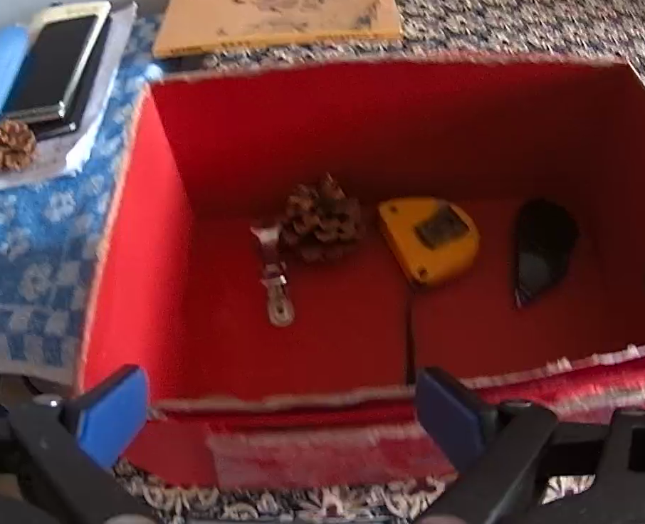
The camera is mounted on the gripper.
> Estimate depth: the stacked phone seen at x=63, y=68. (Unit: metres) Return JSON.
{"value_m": 0.473}
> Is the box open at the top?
Yes, it is open.
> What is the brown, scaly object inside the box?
It is a pinecone.
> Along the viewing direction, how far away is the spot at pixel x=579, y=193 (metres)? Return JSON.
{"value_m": 0.346}
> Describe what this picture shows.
An open red box on a patterned cloth holds a pinecone, a tape measure, a small metal object and a dark object, with gripper fingers at the bottom of the view.
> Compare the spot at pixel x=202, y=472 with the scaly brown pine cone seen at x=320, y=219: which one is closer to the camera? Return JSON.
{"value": "spot at pixel x=202, y=472"}
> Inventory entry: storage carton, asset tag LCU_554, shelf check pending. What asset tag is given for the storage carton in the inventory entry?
LCU_554
